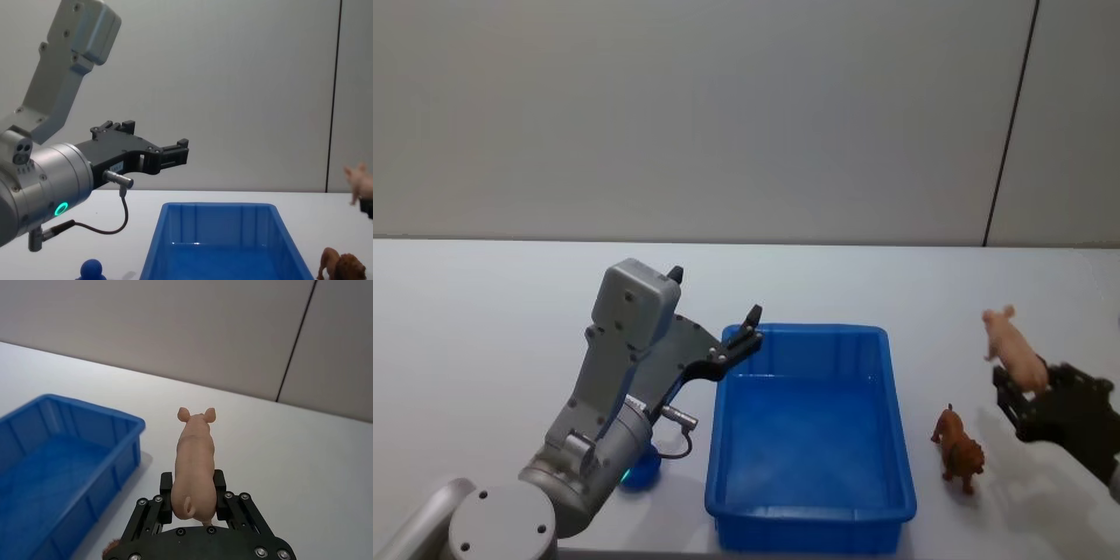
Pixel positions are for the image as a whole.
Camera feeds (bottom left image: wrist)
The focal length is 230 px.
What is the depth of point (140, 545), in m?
0.10
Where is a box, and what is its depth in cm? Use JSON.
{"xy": [70, 404], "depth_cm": 33.9}
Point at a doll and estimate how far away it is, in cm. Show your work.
Pixel: (194, 461)
Opposite edges: (175, 466), (214, 466)
Apparent size = 214 − 175 = 39 px
Physical size ≈ 2.8 cm
Depth = focal length × physical size ÷ apparent size = 230 × 2.8 ÷ 39 = 16.5 cm
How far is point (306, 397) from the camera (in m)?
0.49
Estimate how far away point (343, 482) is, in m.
0.33
